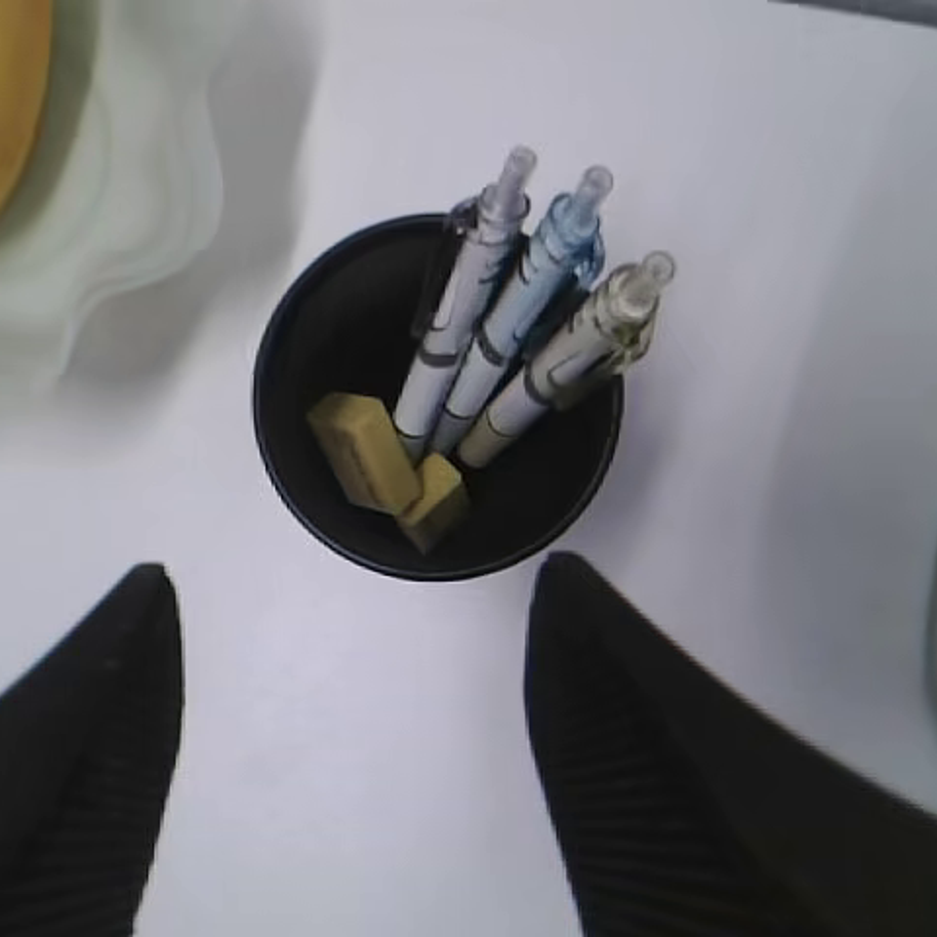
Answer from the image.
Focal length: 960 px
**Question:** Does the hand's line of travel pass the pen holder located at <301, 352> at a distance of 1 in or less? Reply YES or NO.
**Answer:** YES.

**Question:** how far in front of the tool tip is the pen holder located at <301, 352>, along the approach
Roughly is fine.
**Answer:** 0.13 m.

